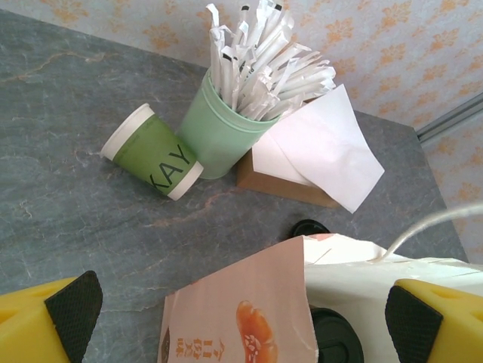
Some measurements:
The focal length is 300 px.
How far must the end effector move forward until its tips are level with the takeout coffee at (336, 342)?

Approximately 13.5 cm

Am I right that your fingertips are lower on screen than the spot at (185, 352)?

No

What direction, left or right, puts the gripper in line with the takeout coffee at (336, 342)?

Right

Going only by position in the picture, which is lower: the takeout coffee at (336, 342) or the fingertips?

The takeout coffee at (336, 342)

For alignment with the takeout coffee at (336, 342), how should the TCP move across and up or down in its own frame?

9.9 cm right, 21.0 cm down

